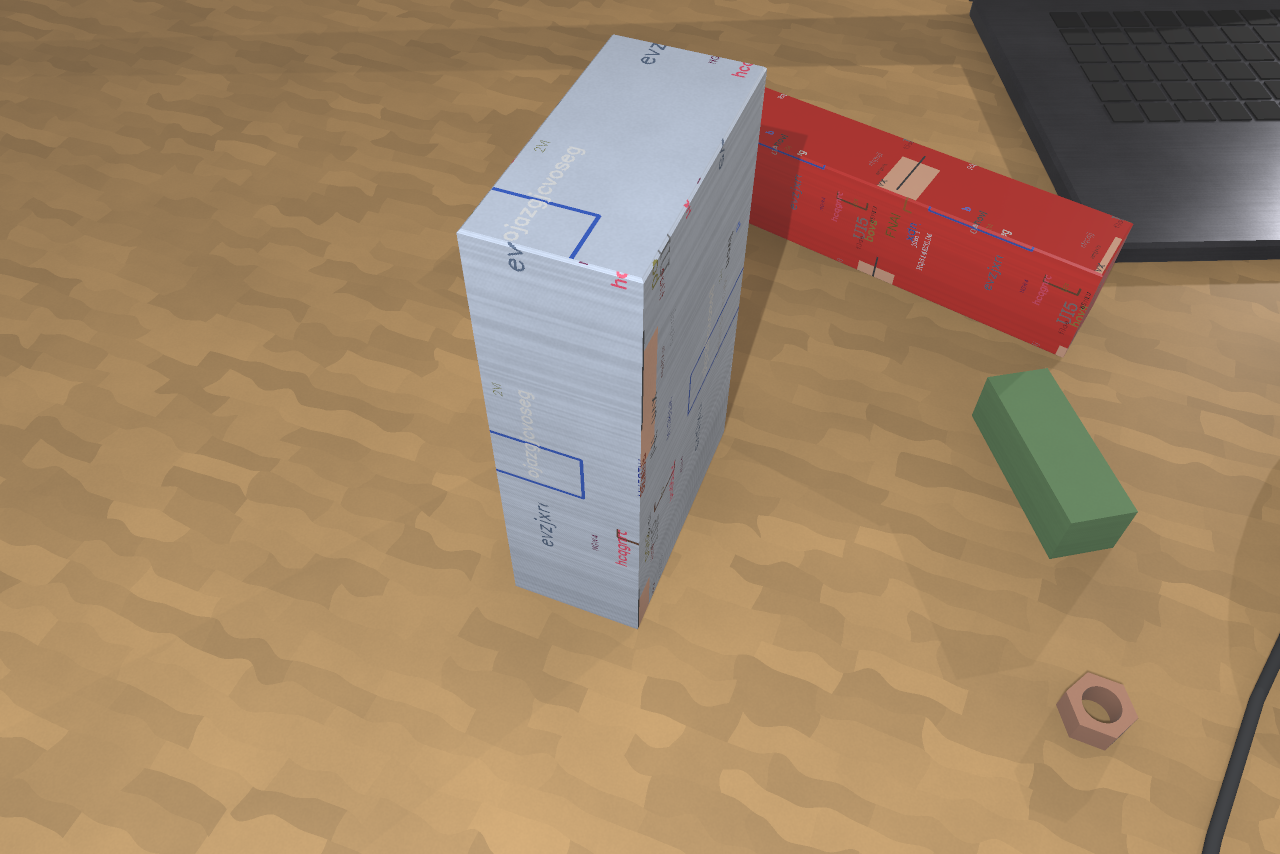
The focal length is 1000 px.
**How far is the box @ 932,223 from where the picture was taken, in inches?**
The estimated depth of the box @ 932,223 from the camera is 16.5 inches.

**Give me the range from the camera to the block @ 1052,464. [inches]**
Judging by eye, the block @ 1052,464 is 14.2 inches from the camera.

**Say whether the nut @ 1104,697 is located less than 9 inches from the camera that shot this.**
No

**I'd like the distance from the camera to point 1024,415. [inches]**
From the viewpoint of this photo, point 1024,415 is 14.7 inches away.

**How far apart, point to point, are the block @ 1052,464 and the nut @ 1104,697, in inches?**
Going straight from the block @ 1052,464 to the nut @ 1104,697 covers 3.3 inches.

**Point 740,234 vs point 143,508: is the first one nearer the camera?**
Yes

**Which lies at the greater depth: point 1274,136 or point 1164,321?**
Given point 1274,136 and point 1164,321, the farther one from the lens is point 1274,136.

